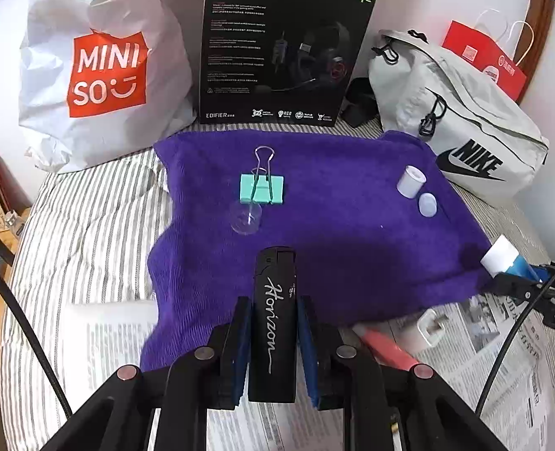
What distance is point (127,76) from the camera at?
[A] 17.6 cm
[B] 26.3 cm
A

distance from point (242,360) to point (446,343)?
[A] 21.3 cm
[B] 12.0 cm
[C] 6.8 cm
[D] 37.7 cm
A

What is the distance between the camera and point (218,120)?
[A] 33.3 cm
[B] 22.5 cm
A

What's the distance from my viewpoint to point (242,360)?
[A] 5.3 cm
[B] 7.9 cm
B

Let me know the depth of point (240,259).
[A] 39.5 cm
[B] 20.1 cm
B

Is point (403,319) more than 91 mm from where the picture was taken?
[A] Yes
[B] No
A

